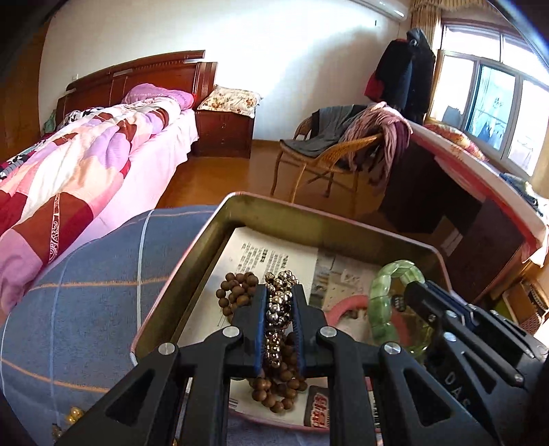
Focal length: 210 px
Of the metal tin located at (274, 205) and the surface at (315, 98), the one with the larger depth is the surface at (315, 98).
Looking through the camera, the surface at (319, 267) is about 7 inches away.
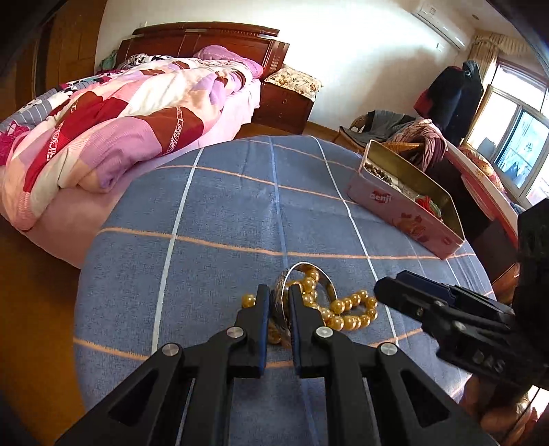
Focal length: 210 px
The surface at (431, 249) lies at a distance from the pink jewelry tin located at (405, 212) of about 3 inches.
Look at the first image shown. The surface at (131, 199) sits 26 inches from the camera.
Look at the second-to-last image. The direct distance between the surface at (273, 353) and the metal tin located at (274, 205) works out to 4 inches.
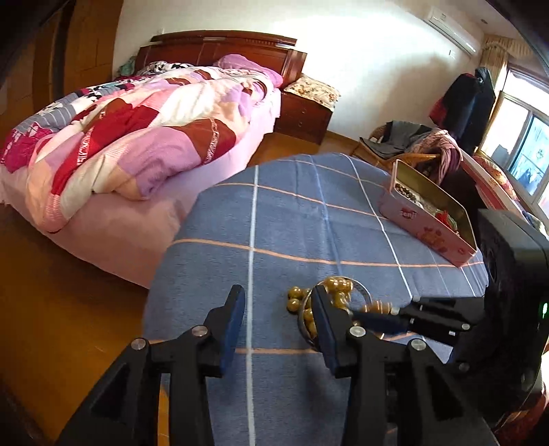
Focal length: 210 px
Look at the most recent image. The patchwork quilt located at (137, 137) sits 14 inches from the camera.
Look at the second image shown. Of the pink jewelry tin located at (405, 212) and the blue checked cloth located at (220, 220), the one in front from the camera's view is the blue checked cloth.
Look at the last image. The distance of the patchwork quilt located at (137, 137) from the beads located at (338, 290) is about 20 inches.
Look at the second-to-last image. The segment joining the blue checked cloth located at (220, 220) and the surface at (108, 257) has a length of 4 inches.
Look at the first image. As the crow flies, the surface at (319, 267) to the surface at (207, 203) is 49 inches.
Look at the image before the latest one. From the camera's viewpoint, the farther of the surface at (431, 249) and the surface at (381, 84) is the surface at (381, 84).
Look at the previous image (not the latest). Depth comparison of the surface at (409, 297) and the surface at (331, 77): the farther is the surface at (331, 77).
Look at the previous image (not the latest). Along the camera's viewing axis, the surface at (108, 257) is 5 inches out.
